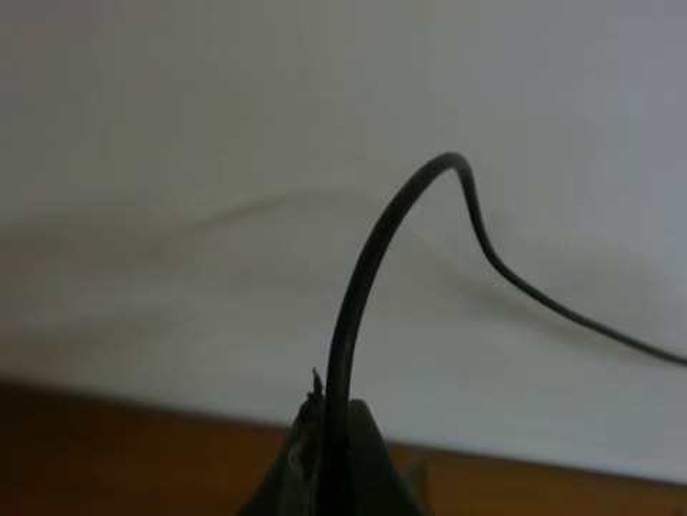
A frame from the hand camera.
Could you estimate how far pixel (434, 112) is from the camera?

28.7 cm

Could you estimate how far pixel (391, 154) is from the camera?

28.7 cm

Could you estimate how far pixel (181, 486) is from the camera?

28.5 cm

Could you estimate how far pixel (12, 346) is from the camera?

30.2 cm

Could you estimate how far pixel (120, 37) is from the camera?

27.8 cm

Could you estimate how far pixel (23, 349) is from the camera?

30.2 cm

